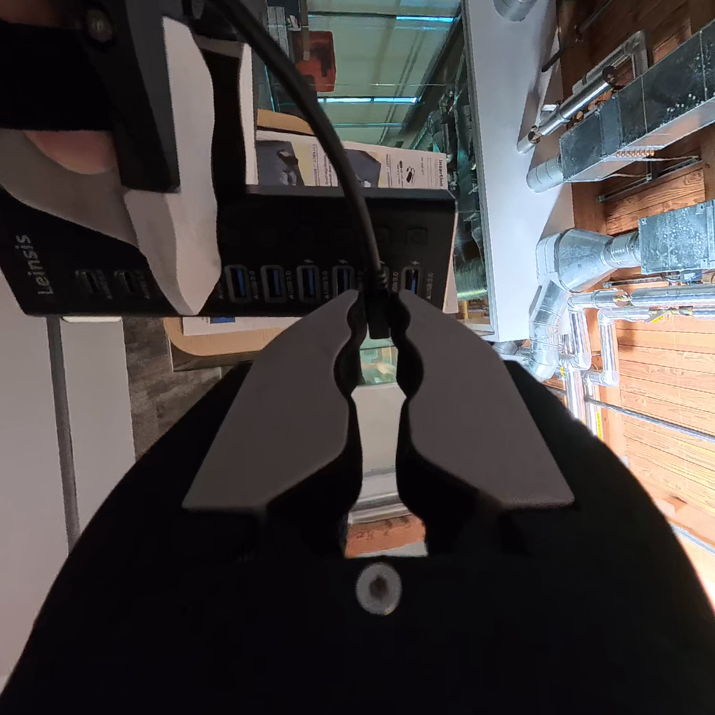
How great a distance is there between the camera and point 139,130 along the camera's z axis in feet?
0.306

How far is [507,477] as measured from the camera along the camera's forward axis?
0.226 ft

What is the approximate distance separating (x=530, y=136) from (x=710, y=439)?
2262 millimetres

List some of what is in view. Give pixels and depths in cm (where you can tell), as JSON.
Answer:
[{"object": "port", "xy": [410, 280]}, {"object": "plug", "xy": [376, 313], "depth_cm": 13.5}]

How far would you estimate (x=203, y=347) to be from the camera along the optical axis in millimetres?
522

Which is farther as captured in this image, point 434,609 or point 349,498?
point 349,498

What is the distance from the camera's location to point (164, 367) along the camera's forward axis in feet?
8.940

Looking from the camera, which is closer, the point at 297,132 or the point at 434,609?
the point at 434,609

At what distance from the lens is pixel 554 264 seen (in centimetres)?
270.8

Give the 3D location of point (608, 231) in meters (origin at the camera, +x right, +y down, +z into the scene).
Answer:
(2.088, -1.062, 2.971)

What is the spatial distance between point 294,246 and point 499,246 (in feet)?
10.211

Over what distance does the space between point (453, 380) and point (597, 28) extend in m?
4.194

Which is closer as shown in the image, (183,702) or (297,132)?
(183,702)

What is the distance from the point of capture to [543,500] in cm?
6.5

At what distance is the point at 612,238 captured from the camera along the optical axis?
89.35 inches

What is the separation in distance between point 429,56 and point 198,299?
5.523m

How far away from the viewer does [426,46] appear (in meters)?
4.063

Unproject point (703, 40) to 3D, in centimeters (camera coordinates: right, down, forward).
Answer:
(145.8, -133.9, 139.5)
